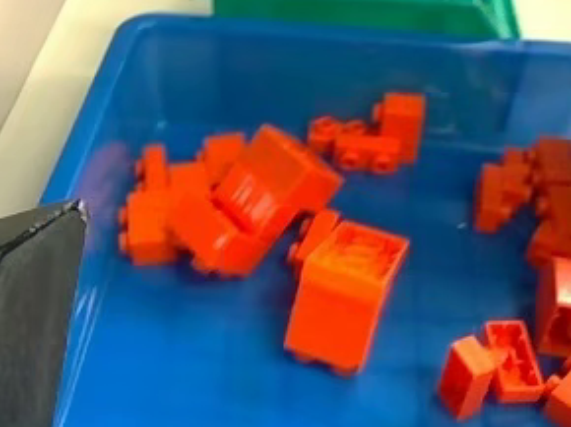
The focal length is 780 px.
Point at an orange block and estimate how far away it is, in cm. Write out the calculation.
Pixel: (351, 270)
Endpoints: (317, 361), (365, 227)
Size in pixels = sqrt((365 - 317)^2 + (361 - 227)^2) = 142 px
Real size ≈ 5.6 cm
Depth = focal length * real size / size in pixels = 780 * 5.6 / 142 = 30.8 cm
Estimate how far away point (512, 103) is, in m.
0.364
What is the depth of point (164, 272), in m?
0.317
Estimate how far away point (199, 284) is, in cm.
31.3
